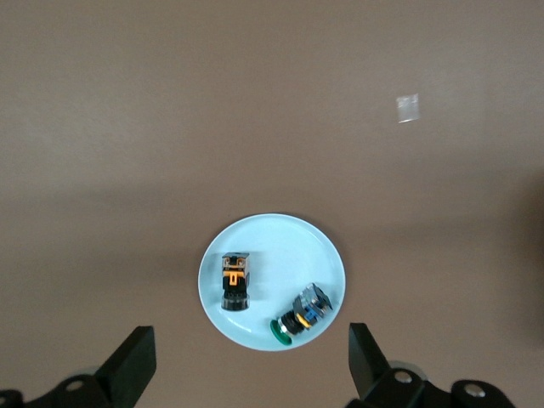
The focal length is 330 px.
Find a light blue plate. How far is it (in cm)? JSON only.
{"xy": [291, 255], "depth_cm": 42.4}
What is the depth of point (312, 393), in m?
0.466
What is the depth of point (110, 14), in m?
0.369
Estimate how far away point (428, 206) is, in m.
0.412
